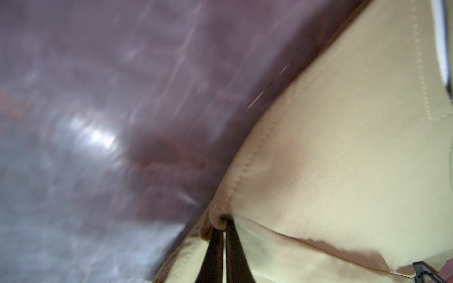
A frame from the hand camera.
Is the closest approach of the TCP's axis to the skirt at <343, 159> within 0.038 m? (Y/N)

N

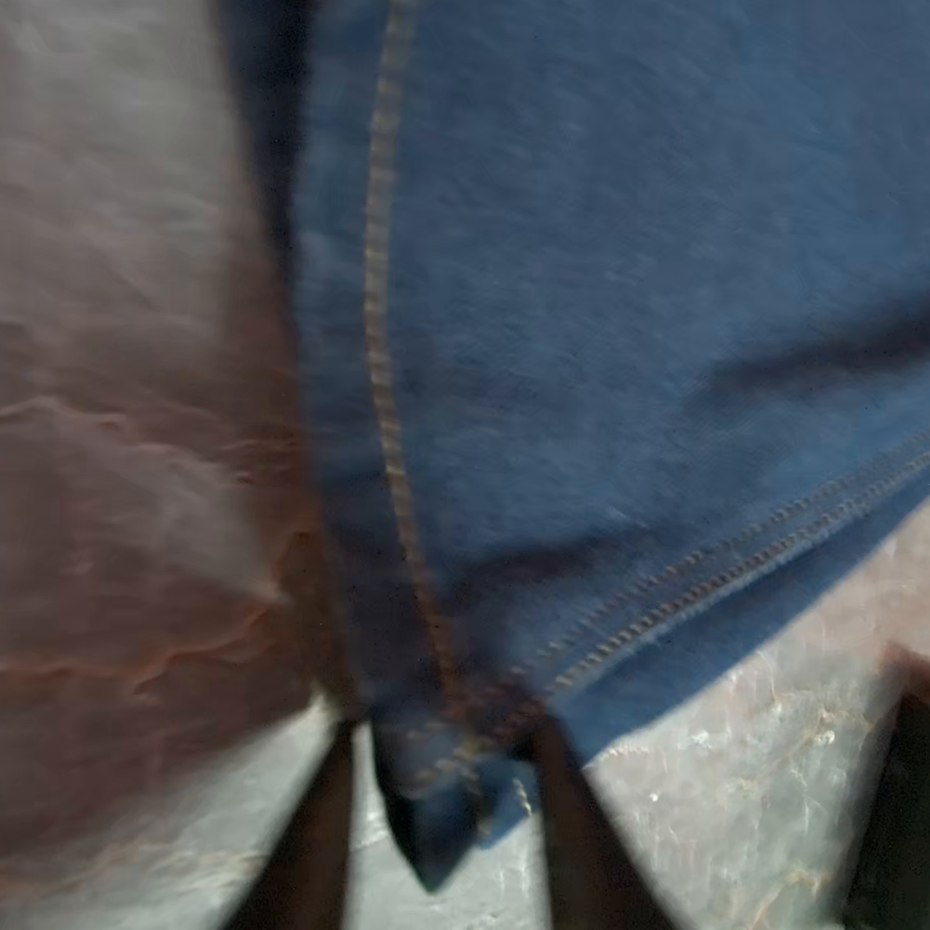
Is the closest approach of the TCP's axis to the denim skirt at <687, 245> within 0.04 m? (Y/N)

N

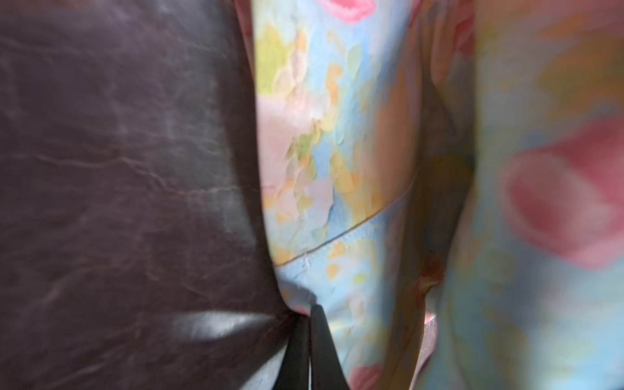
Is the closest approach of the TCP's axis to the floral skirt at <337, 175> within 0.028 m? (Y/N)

N

